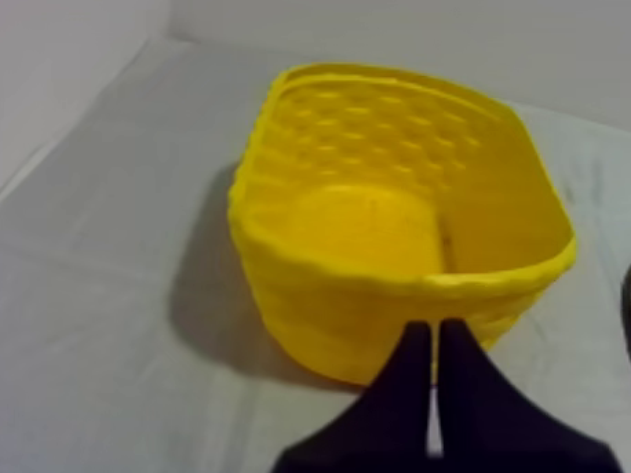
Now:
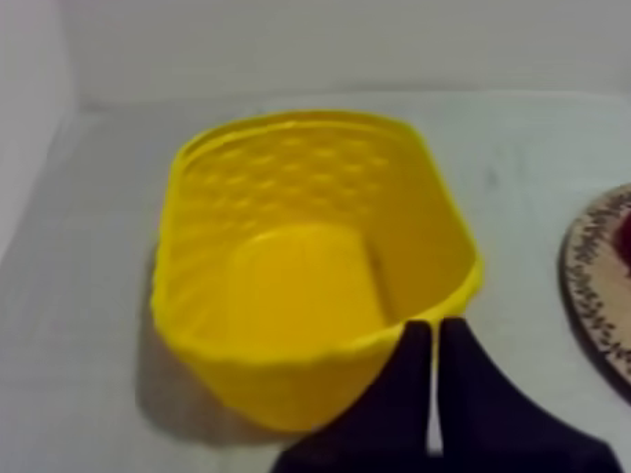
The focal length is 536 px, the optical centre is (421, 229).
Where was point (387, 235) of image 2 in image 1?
[465, 216]
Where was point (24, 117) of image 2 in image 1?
[116, 21]
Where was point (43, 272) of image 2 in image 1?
[97, 168]
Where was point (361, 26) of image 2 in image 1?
[469, 25]
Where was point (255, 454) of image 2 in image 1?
[286, 390]
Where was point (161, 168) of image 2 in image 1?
[242, 106]
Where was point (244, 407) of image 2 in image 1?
[289, 336]
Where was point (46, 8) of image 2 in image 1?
out of view
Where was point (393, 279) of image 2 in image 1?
[462, 259]
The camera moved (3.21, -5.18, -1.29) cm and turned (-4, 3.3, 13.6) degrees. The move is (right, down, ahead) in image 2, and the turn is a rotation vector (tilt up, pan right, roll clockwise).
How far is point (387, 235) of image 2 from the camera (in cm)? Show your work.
Same point in image 1: (465, 216)
Lens distortion: small
Without the rotation = (465, 216) rotated by (4, -3.3, -13.6) degrees = (426, 172)
Parallax in y = 172 - 235 = -63 px
Pixels from centre = 172 - 229 = -57 px
Depth = (focal length * move down - pixels from centre * move ahead) / parallax = (536 * (-5.18) - (-57) * (-1.29)) / (-63) = (-2776.48 - 73.53) / (-63) = -2850.01 / (-63) = 45.2 cm
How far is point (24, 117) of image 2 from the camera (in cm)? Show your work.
Same point in image 1: (116, 21)
Lens distortion: too large to triangulate
Estimated depth ≈ 48.5 cm
